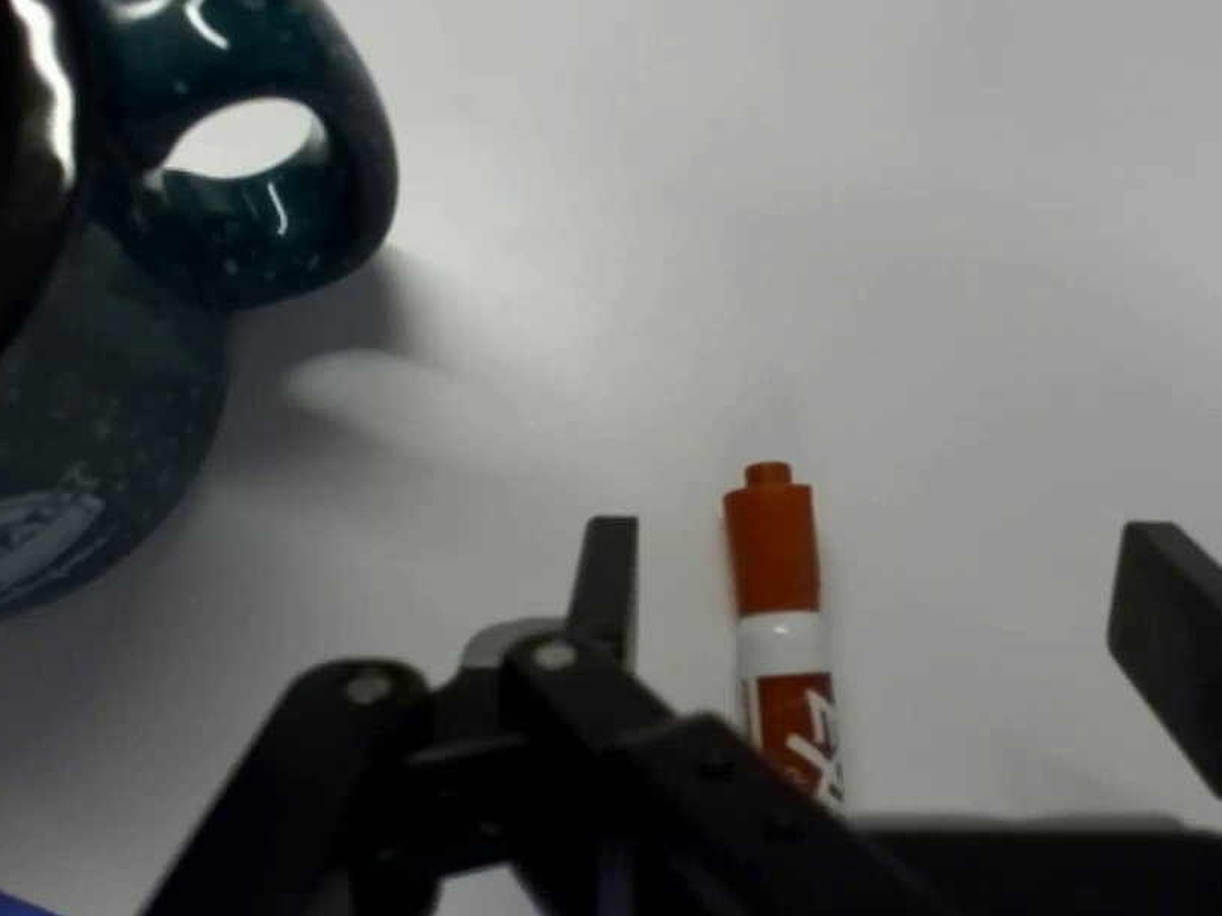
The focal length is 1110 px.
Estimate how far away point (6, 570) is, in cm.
16.6
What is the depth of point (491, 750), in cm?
11.3
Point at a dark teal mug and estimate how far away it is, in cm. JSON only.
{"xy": [79, 401], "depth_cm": 14.5}
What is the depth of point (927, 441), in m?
0.228
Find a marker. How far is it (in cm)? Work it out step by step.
Position in the image: (771, 551)
Edges: (738, 644), (825, 634)
Span in pixels = sqrt((825 - 738)^2 + (644 - 634)^2) = 88 px
Actual span: about 1.6 cm
Depth = focal length * actual span / span in pixels = 1110 * 1.6 / 88 = 20.2 cm
